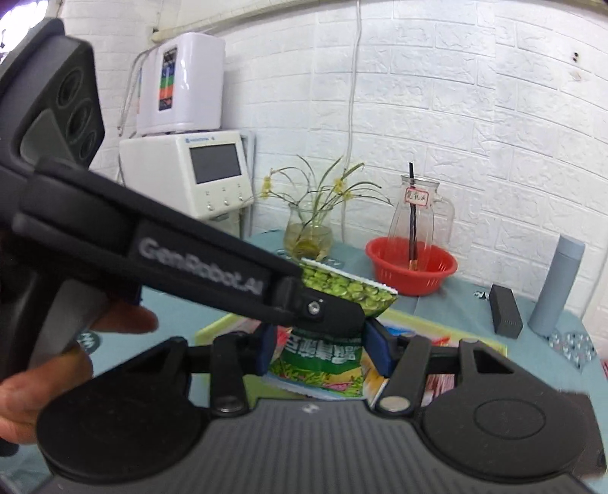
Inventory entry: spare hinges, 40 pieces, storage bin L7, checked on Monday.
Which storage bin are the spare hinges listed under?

Bin L7

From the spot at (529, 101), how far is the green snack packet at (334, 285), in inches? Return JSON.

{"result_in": 23.8}

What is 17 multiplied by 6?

It is 102

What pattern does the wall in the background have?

The wall has a white brick pattern.

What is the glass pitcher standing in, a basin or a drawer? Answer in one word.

Basin

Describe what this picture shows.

A black gripper holds a green snack packet above a light green tray on a table, with a red basin, a glass pitcher and a vase of flowers behind it against a white wall.

